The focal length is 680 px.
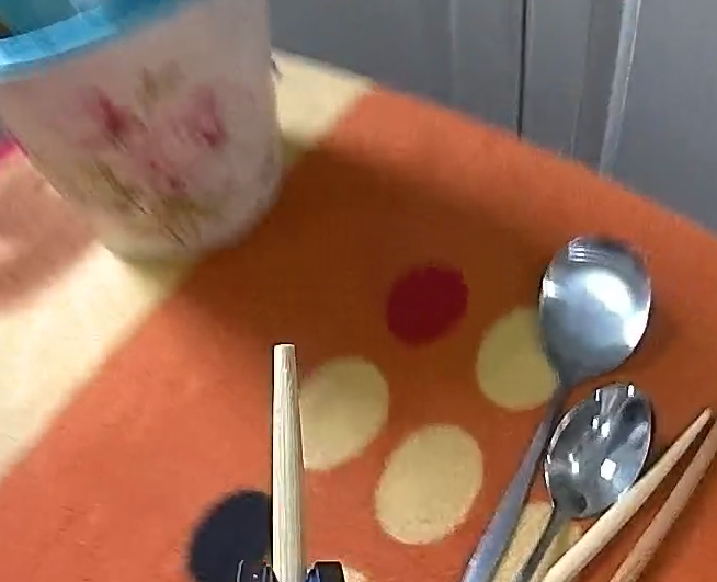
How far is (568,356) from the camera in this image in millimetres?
222

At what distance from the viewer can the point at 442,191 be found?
0.911 ft

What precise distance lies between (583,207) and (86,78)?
19.1 cm

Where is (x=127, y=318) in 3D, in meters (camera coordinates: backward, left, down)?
(-0.257, 0.091, 0.009)

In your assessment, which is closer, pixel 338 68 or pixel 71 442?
pixel 71 442

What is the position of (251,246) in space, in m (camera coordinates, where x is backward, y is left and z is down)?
(-0.272, 0.043, -0.019)

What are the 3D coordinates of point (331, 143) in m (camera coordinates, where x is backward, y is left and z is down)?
(-0.304, 0.011, -0.068)

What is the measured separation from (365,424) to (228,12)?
141 mm

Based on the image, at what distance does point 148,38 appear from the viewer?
0.18 m

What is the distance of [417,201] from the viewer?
27.6 centimetres

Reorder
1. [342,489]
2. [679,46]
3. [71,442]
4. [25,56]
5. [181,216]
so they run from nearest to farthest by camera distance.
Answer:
[25,56]
[342,489]
[71,442]
[181,216]
[679,46]

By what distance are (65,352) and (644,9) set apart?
1.541 ft

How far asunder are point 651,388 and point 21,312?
0.25 m

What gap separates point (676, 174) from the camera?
0.55 metres

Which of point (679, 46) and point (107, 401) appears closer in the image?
point (107, 401)

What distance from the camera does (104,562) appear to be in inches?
7.73

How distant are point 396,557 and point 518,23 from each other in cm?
50.1

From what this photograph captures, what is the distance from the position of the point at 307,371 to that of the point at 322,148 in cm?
11.6

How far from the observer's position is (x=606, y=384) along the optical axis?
0.715 ft

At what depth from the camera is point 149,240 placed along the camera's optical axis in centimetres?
26.1

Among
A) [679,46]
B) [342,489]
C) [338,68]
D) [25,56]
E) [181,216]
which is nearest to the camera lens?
[25,56]

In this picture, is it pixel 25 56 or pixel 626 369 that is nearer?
pixel 25 56

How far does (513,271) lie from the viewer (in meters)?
0.25
